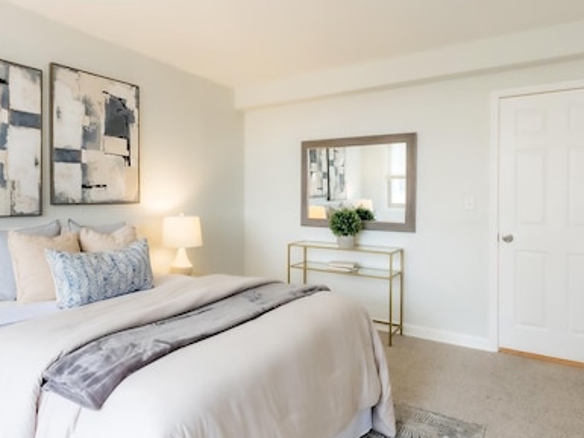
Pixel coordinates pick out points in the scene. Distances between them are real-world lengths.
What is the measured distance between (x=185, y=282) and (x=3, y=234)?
1.05 metres

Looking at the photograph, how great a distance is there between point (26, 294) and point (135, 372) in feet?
3.85

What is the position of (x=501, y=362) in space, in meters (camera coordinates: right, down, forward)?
(1.52, 1.06, 3.41)

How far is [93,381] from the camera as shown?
124 cm

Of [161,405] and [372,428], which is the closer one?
[161,405]

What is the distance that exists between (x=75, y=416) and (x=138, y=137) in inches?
103

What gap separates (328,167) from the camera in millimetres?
4288

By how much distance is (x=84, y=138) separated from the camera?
2.98 meters

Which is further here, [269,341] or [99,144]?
[99,144]

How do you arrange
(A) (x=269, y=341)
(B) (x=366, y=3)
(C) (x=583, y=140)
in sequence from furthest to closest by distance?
1. (C) (x=583, y=140)
2. (B) (x=366, y=3)
3. (A) (x=269, y=341)

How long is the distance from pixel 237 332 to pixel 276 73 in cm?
303

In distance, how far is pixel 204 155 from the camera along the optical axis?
4.15 meters

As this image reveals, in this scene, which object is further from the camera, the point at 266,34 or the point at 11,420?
the point at 266,34

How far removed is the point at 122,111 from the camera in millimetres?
3258

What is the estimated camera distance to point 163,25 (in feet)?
9.62

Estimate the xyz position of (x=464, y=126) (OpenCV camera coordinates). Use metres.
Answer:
(1.39, -0.76, 3.72)

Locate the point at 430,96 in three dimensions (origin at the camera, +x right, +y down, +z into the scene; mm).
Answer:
(1150, -1052, 3834)

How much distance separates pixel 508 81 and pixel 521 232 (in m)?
1.17

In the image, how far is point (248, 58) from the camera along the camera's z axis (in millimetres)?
3660

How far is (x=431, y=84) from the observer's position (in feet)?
12.5

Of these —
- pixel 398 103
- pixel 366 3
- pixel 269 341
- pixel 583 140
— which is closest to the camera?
pixel 269 341

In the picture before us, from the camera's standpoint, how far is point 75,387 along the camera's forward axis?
1234 mm

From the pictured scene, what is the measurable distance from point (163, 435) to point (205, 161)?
3.32 m
